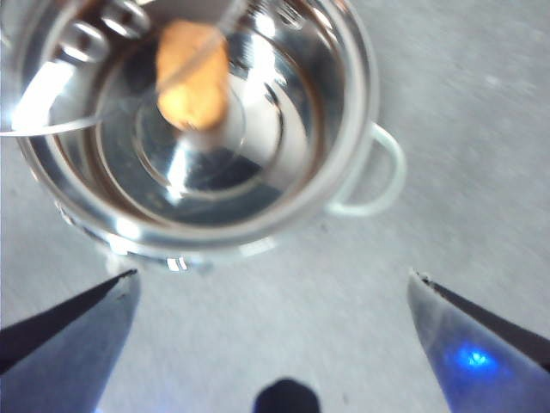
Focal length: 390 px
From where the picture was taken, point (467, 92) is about 43.3 cm away.
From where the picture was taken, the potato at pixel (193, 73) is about 27.5 cm away.
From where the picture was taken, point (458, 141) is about 42.4 cm away.
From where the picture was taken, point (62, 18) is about 26.4 cm away.
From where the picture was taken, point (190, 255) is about 24.5 cm away.
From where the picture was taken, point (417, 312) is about 11.3 cm away.
